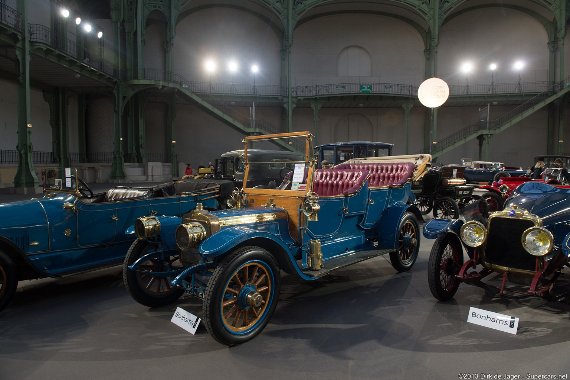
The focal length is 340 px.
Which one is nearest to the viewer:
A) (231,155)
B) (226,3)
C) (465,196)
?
(465,196)

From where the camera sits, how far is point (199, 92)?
20.4m

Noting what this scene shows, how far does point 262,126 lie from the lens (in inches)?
901

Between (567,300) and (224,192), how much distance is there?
4521 mm

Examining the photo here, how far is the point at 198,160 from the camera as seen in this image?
23500 millimetres

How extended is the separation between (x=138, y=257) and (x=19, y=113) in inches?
482

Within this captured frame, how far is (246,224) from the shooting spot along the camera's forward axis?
2.97 m

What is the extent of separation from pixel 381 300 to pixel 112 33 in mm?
20539

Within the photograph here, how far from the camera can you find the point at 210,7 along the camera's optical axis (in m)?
22.3

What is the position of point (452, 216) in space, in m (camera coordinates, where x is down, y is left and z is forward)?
(0.65, -4.04, 8.16)

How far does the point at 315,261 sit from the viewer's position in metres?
3.26

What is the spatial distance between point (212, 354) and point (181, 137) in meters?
22.4

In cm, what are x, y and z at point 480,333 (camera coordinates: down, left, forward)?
(116, -158, 275)

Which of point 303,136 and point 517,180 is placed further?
point 517,180

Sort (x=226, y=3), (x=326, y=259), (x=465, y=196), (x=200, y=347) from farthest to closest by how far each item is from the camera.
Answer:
1. (x=226, y=3)
2. (x=465, y=196)
3. (x=326, y=259)
4. (x=200, y=347)

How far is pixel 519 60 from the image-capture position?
2302cm

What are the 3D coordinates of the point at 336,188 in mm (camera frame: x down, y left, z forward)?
(-22, -668, 4441)

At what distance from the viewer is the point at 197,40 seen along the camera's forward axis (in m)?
22.6

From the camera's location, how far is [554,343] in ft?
8.41

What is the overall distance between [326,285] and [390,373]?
1.72m

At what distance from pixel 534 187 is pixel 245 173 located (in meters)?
3.34

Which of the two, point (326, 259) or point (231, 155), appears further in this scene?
point (231, 155)

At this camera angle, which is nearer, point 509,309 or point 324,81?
point 509,309
